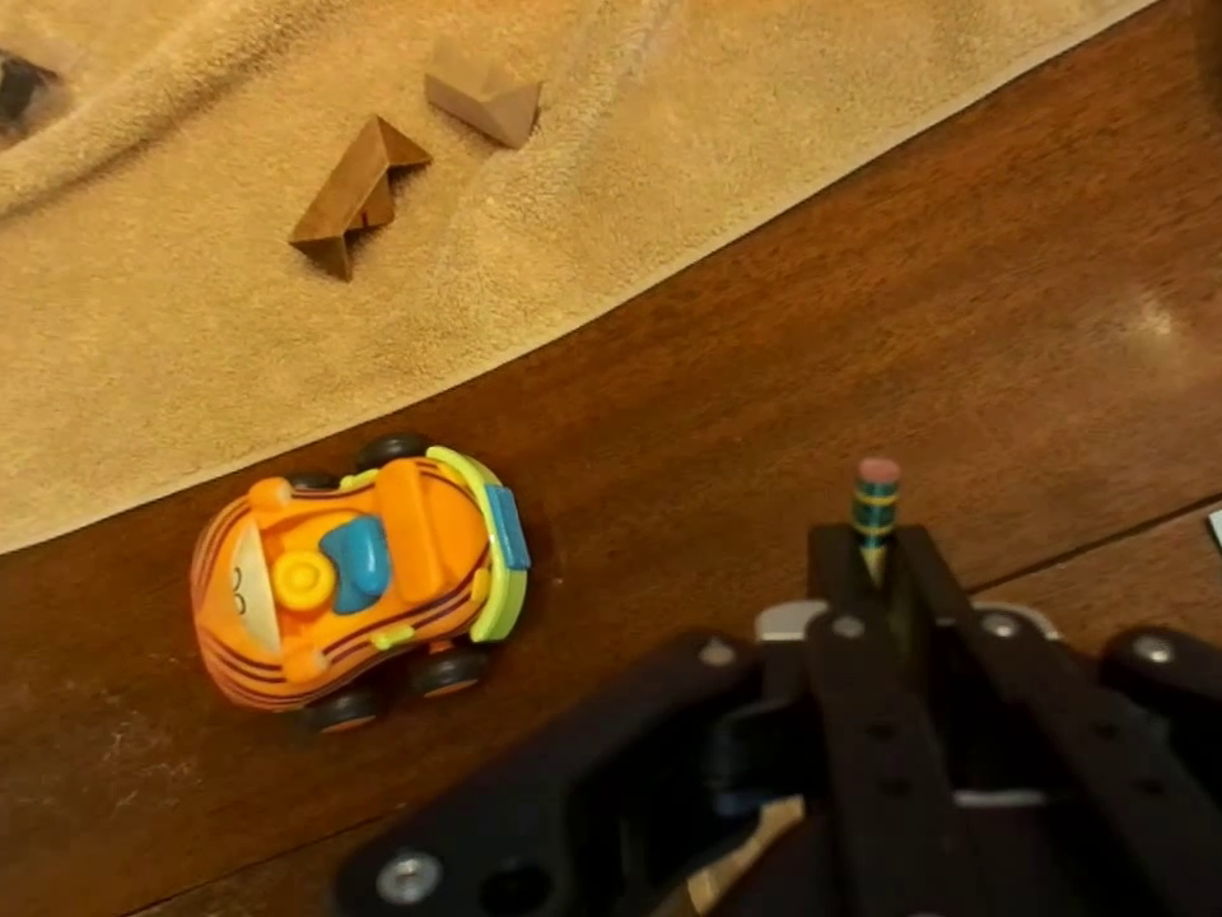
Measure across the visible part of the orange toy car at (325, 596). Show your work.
Physical size ≈ 11.3 cm
Edge pixels: (199, 641), (520, 529)
Apparent size = √((520 - 199)² + (641 - 529)²) = 340 px
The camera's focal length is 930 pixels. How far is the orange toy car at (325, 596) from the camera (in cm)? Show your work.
Depth = focal length · physical size / apparent size = 930 · 11.3 / 340 = 30.9 cm
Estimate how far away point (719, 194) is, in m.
0.360
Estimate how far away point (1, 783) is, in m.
0.395
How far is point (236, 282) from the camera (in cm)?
40.2
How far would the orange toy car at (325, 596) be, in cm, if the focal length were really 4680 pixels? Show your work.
Depth = focal length · physical size / apparent size = 4680 · 11.3 / 340 = 155.5 cm
